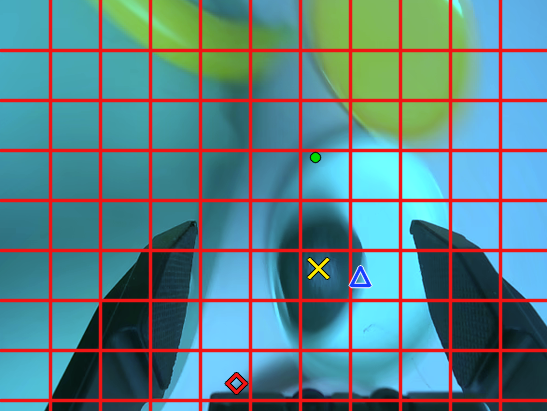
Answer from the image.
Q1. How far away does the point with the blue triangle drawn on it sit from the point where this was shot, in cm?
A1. 28.9

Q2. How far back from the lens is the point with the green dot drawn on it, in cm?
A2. 27.3

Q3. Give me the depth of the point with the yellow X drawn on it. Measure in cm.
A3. 27.2

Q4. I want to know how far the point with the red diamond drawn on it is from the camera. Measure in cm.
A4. 24.3

